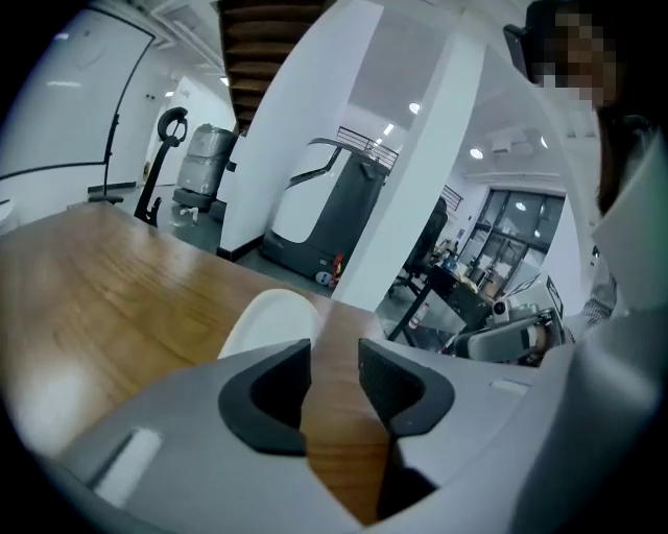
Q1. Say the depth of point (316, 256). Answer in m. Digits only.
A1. 1.192

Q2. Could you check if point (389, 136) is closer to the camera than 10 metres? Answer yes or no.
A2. yes

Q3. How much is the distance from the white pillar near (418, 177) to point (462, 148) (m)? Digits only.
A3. 8.259

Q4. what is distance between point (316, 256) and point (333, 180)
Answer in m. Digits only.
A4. 0.560

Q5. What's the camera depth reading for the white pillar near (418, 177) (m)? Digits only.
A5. 0.609

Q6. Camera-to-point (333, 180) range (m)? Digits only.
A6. 1.024

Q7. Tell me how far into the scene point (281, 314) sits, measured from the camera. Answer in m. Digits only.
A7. 0.170

